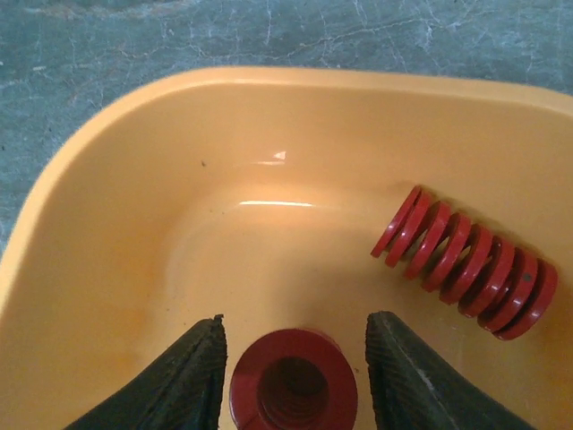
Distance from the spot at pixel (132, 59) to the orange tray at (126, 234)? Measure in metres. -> About 0.110 m.
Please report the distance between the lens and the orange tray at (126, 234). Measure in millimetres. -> About 112 mm.
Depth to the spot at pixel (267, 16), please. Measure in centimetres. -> About 17.5 cm.
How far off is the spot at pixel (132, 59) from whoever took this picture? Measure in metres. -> About 0.176 m.
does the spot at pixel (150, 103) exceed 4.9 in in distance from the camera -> No.
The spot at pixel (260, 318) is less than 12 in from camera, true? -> Yes.
